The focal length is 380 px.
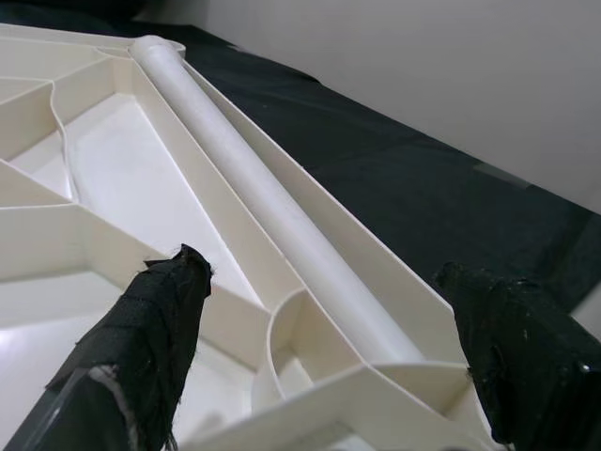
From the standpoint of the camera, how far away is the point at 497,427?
0.076m

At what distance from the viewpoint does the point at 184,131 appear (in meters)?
0.291

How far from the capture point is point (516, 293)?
7.7 cm

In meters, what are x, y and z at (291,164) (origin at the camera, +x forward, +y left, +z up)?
(0.279, 0.010, 0.044)

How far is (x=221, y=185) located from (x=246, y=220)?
3.9cm

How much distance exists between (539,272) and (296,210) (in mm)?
266

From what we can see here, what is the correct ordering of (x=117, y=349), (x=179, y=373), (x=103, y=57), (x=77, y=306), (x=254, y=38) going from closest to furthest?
(x=117, y=349)
(x=179, y=373)
(x=77, y=306)
(x=103, y=57)
(x=254, y=38)

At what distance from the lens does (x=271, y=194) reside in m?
0.242

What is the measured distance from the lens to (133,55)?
0.383m

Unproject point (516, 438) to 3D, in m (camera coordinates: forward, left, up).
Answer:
(0.072, -0.040, -0.040)

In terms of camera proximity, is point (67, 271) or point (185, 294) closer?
point (185, 294)

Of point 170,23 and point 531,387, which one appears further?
point 170,23

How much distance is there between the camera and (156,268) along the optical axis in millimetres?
87

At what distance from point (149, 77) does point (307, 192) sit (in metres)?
0.205

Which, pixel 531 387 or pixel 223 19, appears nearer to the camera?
pixel 531 387

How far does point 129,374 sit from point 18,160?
28.1 cm

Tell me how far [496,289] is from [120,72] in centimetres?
41.4

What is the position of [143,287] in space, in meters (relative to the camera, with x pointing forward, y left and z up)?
(0.077, 0.032, -0.012)

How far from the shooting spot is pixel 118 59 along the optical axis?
38.1 cm

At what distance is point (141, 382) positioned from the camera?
0.066 metres

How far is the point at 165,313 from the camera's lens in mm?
76

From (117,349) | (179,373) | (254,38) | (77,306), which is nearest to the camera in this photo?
(117,349)
